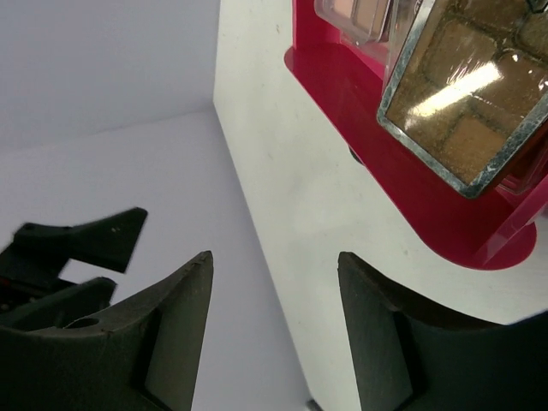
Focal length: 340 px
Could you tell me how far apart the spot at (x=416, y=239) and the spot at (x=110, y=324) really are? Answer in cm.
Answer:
About 18.9 centimetres, straight-line.
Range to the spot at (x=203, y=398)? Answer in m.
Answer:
Its depth is about 0.729 metres.
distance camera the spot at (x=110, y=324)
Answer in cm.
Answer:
I'd say 7.2 centimetres.
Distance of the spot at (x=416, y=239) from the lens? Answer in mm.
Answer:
I'd estimate 215 millimetres.
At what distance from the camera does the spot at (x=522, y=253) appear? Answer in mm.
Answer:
Estimated at 124 millimetres.
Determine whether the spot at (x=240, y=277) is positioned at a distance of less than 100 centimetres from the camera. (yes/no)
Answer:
yes
